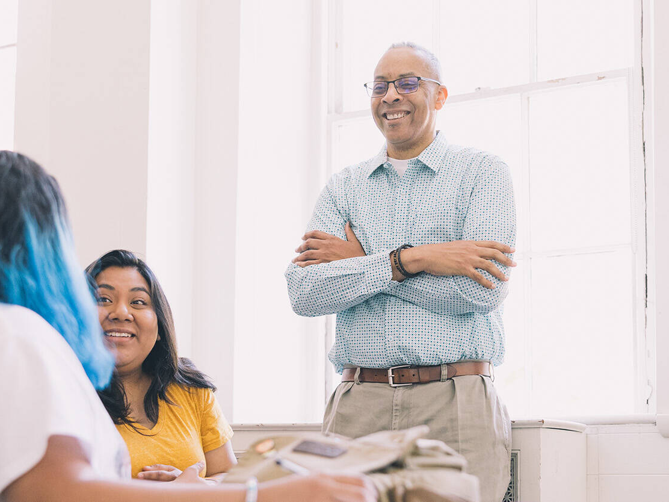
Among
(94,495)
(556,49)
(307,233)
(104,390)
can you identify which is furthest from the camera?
(556,49)

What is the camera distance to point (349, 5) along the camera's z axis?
3.99 meters

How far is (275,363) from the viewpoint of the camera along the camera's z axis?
373 centimetres

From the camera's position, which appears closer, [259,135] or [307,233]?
[307,233]

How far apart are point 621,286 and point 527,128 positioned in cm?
68

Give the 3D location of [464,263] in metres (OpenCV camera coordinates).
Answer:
(0.32, 0.03, 2.36)

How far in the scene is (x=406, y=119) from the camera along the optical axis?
2666 millimetres

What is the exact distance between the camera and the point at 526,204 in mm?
3487

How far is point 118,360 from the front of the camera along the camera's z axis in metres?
2.29

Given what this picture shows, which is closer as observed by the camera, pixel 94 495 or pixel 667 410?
pixel 94 495

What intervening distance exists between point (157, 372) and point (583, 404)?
1.60m

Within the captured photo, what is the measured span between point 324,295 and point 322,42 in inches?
70.6

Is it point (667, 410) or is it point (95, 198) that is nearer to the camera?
point (667, 410)

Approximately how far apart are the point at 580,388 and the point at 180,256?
1.58m

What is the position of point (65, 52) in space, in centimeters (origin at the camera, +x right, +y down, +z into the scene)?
(-110, -81, 381)

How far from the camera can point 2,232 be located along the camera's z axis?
119cm

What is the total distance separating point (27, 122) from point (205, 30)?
835 mm

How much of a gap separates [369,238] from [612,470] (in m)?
1.06

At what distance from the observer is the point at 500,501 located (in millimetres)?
2393

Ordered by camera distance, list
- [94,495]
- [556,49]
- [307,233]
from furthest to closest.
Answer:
[556,49] → [307,233] → [94,495]

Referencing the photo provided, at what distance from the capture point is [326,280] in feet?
8.19

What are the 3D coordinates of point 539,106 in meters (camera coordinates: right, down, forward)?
(0.76, -0.53, 3.53)

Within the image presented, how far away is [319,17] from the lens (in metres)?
4.02
